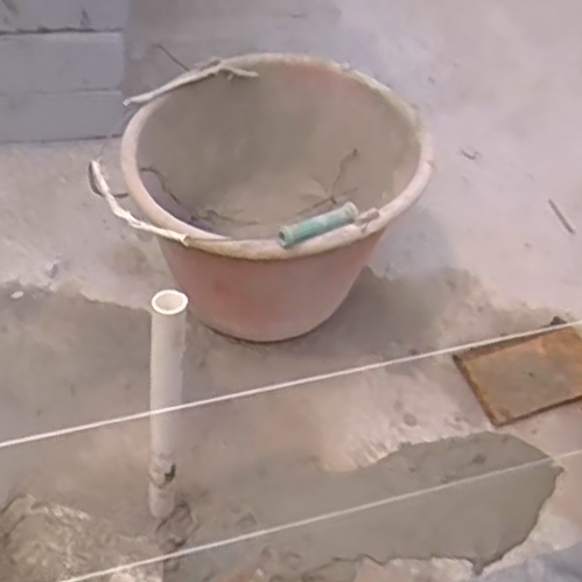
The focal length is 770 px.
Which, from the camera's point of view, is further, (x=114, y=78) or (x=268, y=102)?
(x=114, y=78)

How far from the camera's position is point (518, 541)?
2.487 ft

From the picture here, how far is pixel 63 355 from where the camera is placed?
0.795 metres

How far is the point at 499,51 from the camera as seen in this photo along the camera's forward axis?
118.6cm

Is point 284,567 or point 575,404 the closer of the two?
point 284,567

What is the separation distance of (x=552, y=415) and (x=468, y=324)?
5.24 inches

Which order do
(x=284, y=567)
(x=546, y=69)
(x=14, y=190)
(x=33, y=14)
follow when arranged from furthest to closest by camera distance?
(x=546, y=69), (x=14, y=190), (x=33, y=14), (x=284, y=567)

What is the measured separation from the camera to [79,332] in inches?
32.03

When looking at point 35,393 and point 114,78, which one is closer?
point 35,393

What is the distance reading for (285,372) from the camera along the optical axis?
2.720 ft

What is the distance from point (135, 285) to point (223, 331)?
4.72 inches

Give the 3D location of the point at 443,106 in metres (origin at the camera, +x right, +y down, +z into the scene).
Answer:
(0.222, -0.271, 1.153)

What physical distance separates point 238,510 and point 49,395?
0.728ft

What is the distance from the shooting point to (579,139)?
3.670ft

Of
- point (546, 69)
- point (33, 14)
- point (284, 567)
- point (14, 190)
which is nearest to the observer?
point (284, 567)

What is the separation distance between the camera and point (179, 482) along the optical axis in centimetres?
73.5

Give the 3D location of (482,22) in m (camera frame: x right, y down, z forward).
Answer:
(0.303, -0.428, 1.255)

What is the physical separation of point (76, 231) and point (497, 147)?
0.592 m

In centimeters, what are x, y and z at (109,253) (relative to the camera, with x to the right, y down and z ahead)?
(-21.0, -4.3, 87.7)

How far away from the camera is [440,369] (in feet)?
2.812

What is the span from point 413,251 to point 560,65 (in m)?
0.409

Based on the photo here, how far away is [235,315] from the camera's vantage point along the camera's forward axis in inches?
30.65

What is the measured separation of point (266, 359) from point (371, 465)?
6.08 inches
